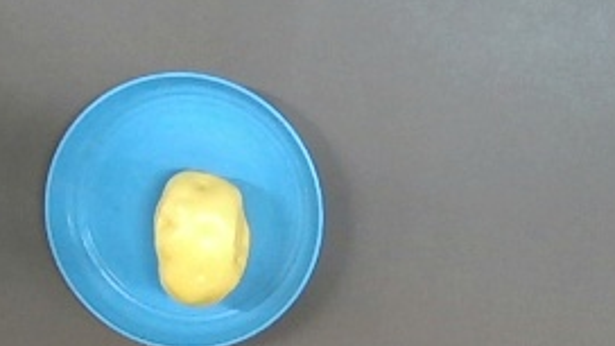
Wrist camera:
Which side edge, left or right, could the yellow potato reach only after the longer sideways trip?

right

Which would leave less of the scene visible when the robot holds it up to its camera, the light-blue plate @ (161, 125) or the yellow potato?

the light-blue plate

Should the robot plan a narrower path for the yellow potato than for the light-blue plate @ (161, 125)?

yes

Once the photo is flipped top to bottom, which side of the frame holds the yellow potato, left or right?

left

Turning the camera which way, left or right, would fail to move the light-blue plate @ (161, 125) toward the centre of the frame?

right

